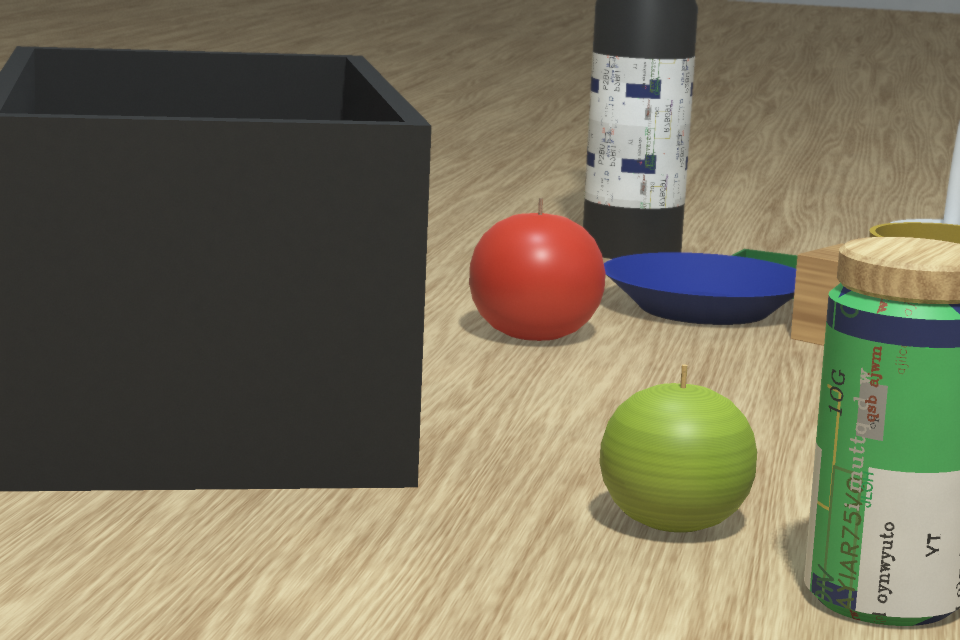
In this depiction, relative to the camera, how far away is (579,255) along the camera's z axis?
1.178 meters

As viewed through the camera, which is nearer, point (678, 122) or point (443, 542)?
point (443, 542)

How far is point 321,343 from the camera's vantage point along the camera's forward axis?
897 mm

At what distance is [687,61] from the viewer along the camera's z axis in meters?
1.447

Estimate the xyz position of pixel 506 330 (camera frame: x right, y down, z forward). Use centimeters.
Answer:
(1.6, 0.6, 119.4)

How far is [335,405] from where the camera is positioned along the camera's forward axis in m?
0.905

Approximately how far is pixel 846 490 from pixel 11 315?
371 millimetres

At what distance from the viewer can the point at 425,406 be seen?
3.466ft

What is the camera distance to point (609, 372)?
1144mm

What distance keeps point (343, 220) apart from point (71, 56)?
32.0 centimetres

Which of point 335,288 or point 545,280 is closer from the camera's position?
point 335,288

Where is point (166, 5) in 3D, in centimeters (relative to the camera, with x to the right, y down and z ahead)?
(-56.7, -56.9, 356.3)

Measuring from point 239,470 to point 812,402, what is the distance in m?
0.354

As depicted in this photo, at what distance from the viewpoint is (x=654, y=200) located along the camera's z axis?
4.781ft

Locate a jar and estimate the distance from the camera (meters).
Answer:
(889, 436), 0.756 meters

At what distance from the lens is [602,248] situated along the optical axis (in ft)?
4.831

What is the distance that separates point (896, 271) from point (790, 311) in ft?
1.903
